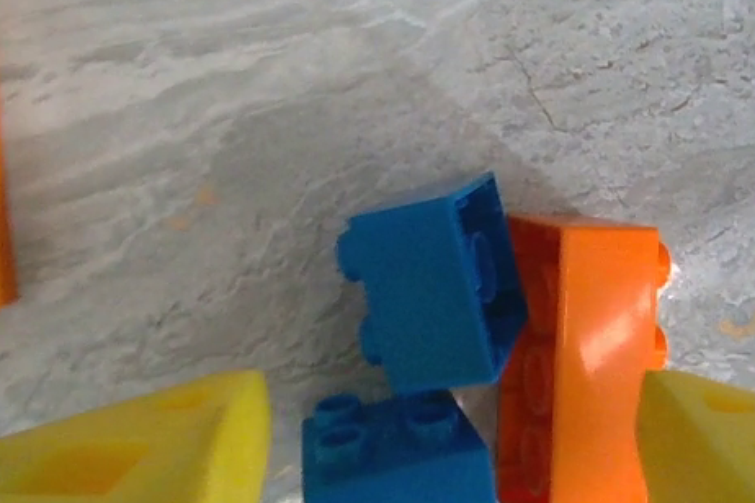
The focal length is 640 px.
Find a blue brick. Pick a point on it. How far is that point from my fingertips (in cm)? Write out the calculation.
Where the fingertips would meet: pixel (453, 406), depth: about 9.3 cm
Blue brick: pixel (397, 479), depth: about 10.6 cm
Forward = object depth - fingertip depth = 10.6 - 9.3 = 1.3 cm
Right of the fingertips: about -0.9 cm
Down from the fingertips: about 1.7 cm
Distance = sqrt(forward^2 + right^2 + down^2) = sqrt(1.3^2 + (-0.9)^2 + 1.7^2) = 2.3 cm
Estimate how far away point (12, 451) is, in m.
0.07
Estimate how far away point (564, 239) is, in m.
0.11
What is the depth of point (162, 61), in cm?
12.7
